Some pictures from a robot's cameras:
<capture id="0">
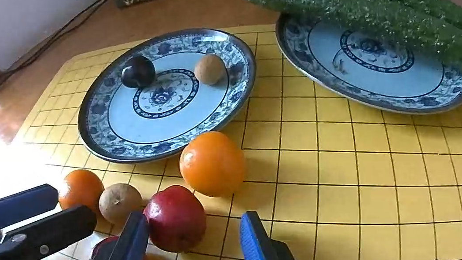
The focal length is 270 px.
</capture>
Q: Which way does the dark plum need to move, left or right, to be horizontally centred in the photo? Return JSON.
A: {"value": "right"}
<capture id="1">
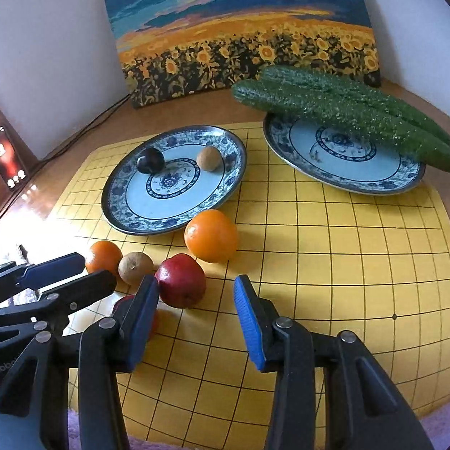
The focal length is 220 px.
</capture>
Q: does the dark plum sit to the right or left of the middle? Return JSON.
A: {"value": "left"}
